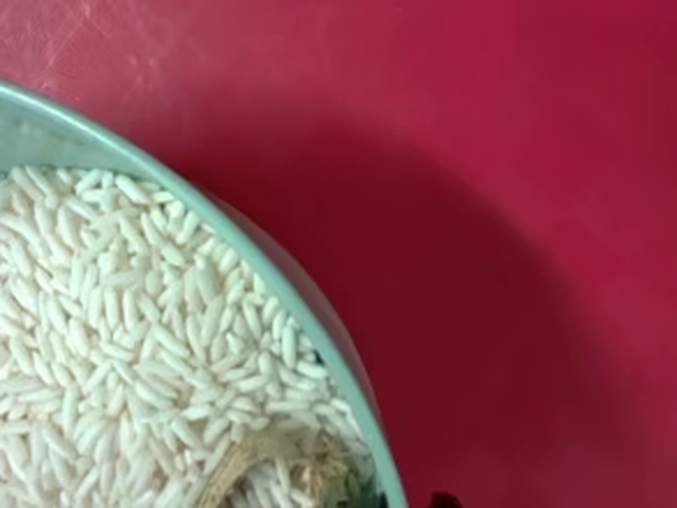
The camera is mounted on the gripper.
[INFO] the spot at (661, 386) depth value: 11.3 centimetres
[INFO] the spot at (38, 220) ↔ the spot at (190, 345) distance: 3.0 centimetres
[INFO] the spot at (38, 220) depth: 11.9 centimetres
